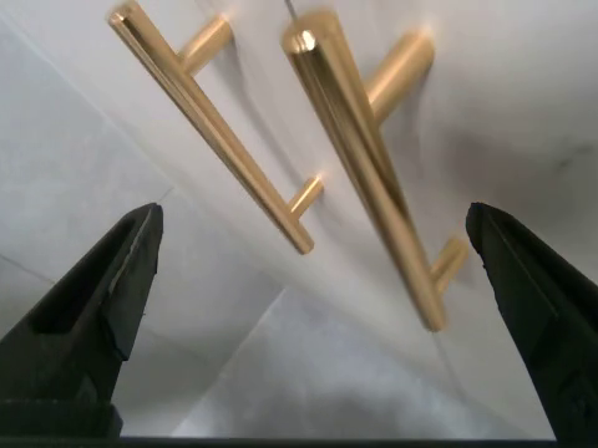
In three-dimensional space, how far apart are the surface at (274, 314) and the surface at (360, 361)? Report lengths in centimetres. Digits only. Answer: 21.1
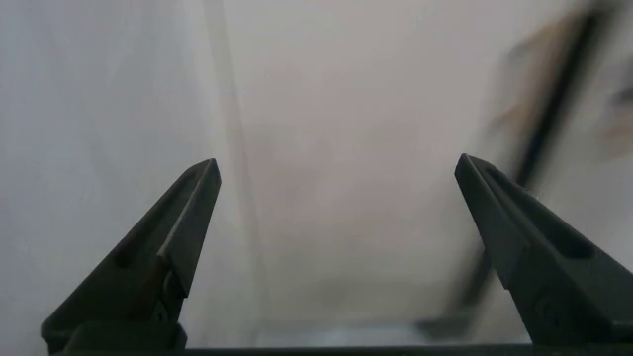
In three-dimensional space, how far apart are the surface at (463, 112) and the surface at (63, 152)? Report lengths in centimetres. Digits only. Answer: 41.5
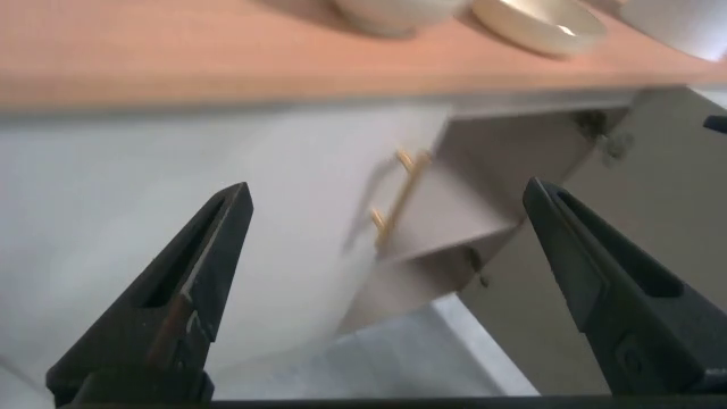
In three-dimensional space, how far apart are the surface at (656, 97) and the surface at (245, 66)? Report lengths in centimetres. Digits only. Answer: 59.0
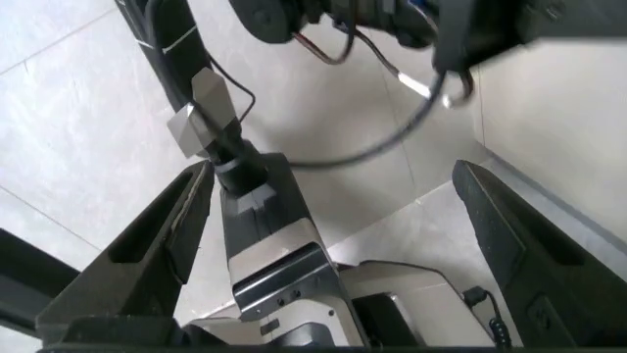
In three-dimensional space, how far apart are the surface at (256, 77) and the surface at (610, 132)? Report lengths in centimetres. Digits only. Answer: 60.4
